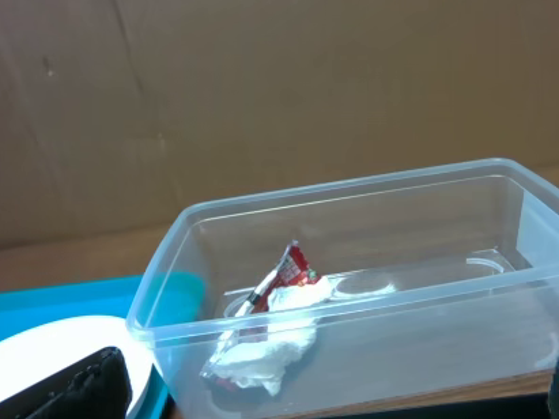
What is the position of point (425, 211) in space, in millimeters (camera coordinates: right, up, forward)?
(143, -2, 419)

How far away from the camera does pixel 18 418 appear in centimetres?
7.0

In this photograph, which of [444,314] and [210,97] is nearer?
[444,314]

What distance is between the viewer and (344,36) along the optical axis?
538 millimetres

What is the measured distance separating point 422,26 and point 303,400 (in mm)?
455

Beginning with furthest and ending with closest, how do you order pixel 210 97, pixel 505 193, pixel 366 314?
pixel 210 97
pixel 505 193
pixel 366 314

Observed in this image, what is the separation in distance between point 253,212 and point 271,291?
0.274ft

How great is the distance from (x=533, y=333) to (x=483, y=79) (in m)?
0.40

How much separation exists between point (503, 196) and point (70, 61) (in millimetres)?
517

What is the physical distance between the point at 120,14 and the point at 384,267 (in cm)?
41.7

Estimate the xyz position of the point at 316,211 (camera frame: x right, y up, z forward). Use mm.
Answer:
(36, -2, 422)

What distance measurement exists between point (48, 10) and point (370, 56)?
37.7 cm

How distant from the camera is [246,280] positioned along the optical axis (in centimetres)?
45.3

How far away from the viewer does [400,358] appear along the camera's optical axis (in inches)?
10.92

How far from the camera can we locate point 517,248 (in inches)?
15.08

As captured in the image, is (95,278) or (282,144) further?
(282,144)

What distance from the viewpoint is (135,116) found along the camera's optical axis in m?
0.59

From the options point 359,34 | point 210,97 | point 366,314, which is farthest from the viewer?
point 210,97

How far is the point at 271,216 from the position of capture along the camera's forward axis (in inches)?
16.68

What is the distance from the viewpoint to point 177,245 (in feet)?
1.24

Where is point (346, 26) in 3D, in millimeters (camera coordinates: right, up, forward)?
(82, 224, 533)

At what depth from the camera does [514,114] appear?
571mm
